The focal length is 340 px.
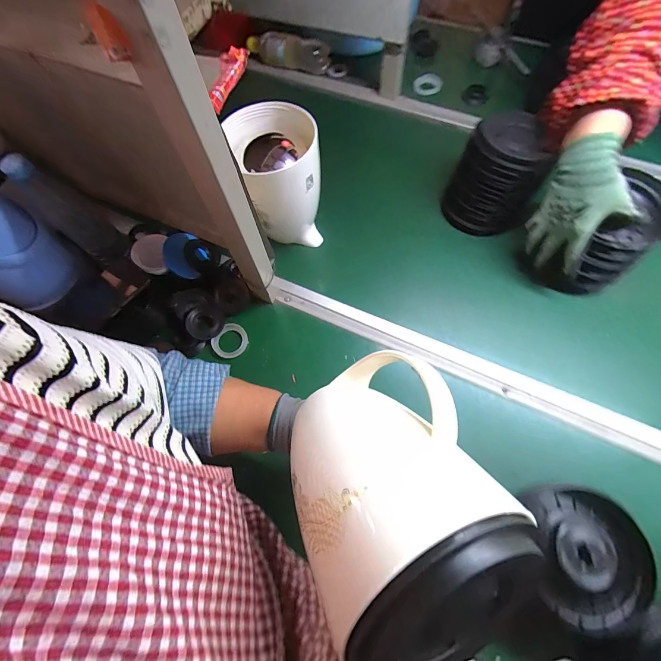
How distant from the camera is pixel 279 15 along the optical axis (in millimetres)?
658

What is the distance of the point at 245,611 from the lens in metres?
0.254

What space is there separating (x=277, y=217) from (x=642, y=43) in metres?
0.520

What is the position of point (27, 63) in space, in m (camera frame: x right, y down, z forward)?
(-0.332, -0.292, 0.369)

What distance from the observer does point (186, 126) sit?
320 mm

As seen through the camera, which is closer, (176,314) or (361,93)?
(176,314)

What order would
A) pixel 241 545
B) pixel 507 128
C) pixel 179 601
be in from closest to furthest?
pixel 179 601 < pixel 241 545 < pixel 507 128

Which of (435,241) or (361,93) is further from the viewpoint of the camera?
(361,93)

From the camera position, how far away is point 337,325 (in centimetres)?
56.8

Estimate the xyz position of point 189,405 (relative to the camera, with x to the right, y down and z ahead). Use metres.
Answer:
(-0.155, 0.083, 0.371)

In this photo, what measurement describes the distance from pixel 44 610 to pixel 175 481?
95mm

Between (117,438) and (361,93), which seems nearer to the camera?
(117,438)

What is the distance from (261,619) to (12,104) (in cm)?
69.2

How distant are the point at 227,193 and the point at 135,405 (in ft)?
0.866

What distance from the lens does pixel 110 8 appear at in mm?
229

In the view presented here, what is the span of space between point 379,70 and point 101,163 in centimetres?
55.5

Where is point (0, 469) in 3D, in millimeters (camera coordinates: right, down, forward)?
(-161, 68, 164)

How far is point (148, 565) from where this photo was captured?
20.1 centimetres

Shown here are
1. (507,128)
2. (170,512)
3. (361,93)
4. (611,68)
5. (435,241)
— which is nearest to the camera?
(170,512)

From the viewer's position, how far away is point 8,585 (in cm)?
14.7

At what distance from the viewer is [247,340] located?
556 millimetres

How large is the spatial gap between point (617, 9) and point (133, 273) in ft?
2.538

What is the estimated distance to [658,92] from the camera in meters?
0.414
